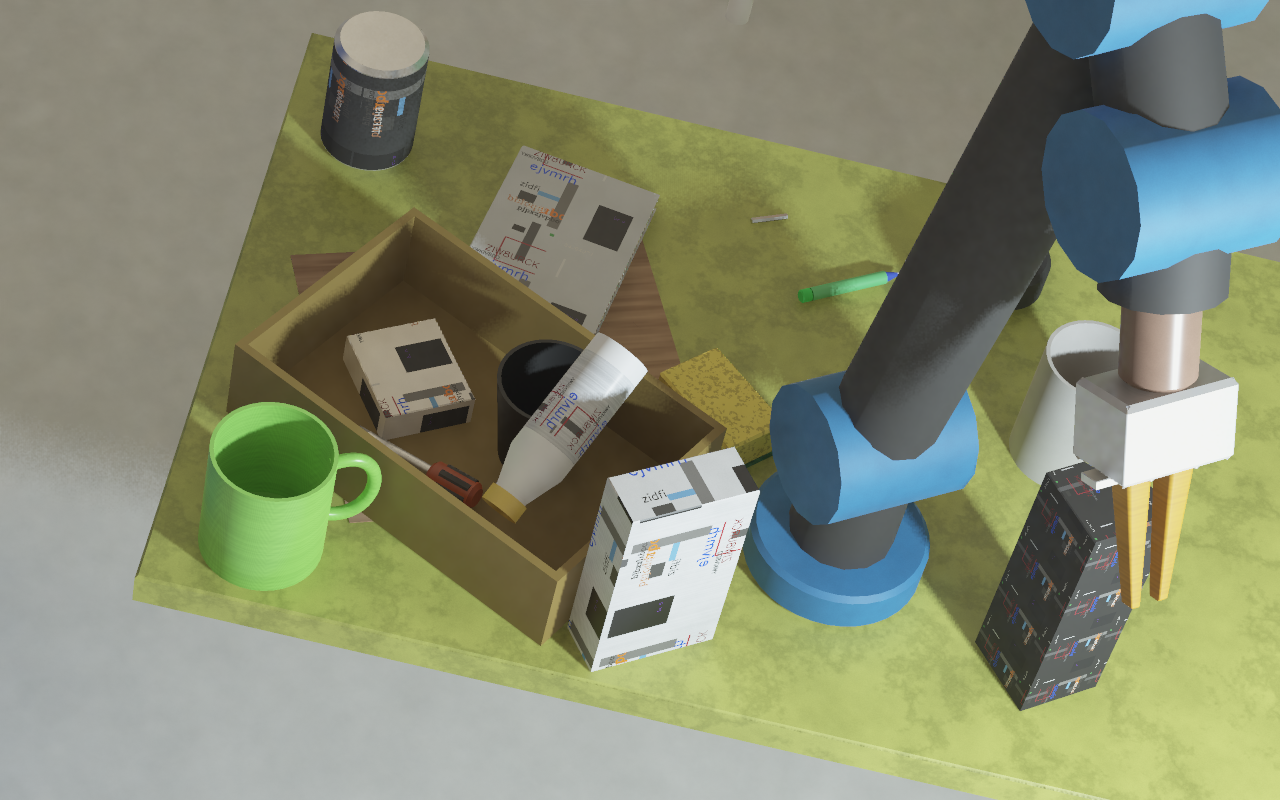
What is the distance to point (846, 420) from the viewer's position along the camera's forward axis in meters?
2.33

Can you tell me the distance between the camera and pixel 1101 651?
7.919 feet

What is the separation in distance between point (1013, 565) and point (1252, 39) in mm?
1907

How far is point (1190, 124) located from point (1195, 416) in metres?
0.19

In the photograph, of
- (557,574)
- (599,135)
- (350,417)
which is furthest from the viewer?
(599,135)

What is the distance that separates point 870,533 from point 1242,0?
604 millimetres

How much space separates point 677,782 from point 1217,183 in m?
1.45

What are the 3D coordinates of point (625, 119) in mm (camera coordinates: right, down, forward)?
(-12, -229, 2754)

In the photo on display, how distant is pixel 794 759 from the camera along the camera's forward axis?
3.31m

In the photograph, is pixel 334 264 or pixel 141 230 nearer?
pixel 334 264

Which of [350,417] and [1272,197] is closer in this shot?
[1272,197]

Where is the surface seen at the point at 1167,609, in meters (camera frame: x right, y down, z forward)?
(0.393, 0.156, 2.516)

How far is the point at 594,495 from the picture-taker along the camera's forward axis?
2484 millimetres

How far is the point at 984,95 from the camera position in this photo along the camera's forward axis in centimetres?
398.9

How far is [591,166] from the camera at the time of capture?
8.898ft

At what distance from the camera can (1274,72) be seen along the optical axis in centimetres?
410.9

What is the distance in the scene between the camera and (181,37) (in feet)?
12.51
